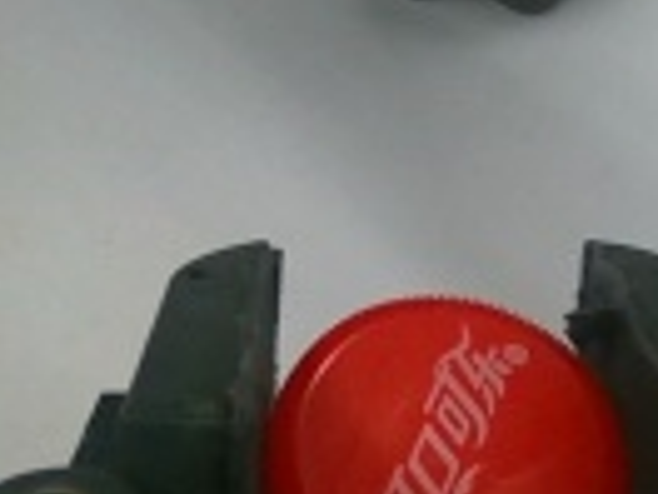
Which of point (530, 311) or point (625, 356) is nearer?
point (625, 356)

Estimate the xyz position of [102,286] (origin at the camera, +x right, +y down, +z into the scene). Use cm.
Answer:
(-4.3, 0.8, 20.4)

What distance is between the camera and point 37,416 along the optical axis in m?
0.191

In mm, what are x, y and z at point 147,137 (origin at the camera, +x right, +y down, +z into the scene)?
(-37, -22, 223)

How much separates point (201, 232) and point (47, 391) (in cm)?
4.2

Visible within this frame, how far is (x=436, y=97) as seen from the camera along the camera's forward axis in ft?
0.734

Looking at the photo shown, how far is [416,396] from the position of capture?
0.088 meters

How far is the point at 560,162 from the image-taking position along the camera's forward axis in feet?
0.700

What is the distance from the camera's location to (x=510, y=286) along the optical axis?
19.9 cm

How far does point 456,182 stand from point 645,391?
0.129 metres

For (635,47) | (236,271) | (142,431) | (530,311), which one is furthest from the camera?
(635,47)

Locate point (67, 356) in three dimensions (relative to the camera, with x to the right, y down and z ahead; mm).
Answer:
(-48, 20, 197)

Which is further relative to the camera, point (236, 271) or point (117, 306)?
point (117, 306)

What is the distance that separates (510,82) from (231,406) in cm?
16.2

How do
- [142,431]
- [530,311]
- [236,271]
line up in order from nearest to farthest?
[142,431] → [236,271] → [530,311]

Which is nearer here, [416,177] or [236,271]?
[236,271]

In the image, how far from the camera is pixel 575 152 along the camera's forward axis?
0.704 ft

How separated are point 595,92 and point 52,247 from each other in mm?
113

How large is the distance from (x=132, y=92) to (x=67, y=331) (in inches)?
2.25

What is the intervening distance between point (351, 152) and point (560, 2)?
5.9cm

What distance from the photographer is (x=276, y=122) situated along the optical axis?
22.3cm

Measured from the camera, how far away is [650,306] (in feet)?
0.294

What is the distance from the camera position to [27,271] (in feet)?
0.680
